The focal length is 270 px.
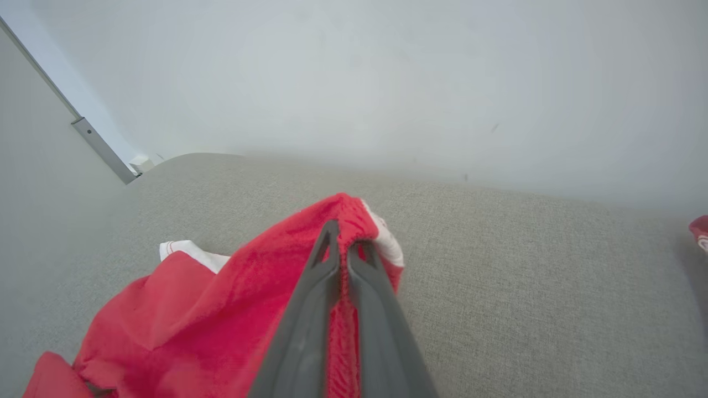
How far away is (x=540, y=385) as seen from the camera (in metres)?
0.151

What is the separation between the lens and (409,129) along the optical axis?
16.82 inches

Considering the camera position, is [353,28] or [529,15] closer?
[529,15]

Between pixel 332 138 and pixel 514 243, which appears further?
pixel 332 138

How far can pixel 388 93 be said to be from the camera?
404 millimetres

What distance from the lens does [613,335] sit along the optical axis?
0.537 ft

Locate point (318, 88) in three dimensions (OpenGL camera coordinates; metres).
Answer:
(-0.056, 0.179, -0.448)

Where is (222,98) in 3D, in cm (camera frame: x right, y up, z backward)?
(-27.5, 20.6, -56.6)

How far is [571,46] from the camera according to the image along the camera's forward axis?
0.279 m

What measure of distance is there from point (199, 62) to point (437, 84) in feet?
1.522

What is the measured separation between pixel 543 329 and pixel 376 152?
1.188 feet

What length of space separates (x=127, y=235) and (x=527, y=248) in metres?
0.433

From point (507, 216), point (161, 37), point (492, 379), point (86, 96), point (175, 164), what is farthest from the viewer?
point (86, 96)

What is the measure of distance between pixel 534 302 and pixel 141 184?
53.6cm

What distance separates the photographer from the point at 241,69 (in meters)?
0.494

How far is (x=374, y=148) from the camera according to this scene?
480 mm

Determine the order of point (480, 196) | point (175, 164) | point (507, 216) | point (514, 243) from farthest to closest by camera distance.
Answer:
point (175, 164), point (480, 196), point (507, 216), point (514, 243)

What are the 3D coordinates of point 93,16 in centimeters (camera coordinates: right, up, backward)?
(-58.7, 40.6, -57.4)

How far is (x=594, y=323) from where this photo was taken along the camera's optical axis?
17.1cm

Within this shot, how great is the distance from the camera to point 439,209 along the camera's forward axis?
0.275m

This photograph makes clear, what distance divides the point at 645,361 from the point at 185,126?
858 mm

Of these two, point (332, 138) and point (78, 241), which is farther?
point (332, 138)

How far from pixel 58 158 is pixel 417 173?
40.62 inches
